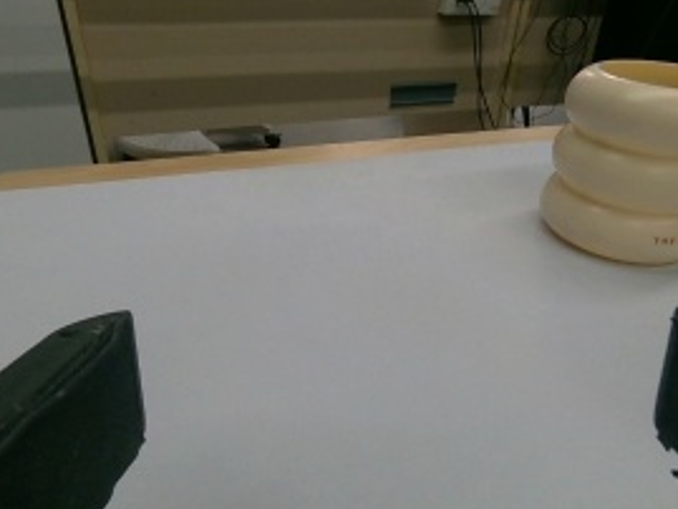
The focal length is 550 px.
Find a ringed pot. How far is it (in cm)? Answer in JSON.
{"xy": [651, 157], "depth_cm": 29.0}
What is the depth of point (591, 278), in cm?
31.2
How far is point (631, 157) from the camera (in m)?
0.29
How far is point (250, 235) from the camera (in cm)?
33.8
